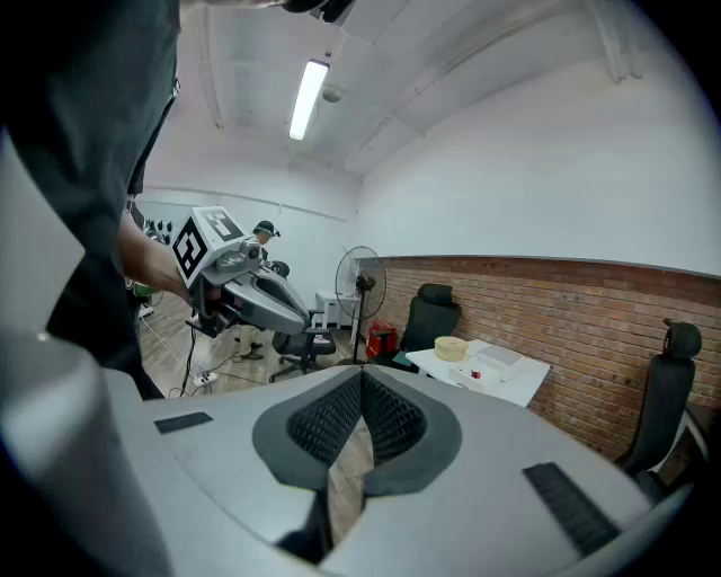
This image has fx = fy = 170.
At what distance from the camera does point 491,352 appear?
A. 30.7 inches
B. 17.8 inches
A
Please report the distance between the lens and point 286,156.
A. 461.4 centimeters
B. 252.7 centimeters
B
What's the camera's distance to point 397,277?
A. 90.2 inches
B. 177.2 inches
A
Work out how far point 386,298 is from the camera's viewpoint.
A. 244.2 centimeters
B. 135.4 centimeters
A
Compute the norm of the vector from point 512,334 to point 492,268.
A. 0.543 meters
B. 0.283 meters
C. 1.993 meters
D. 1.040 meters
A
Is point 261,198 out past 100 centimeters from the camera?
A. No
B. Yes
B
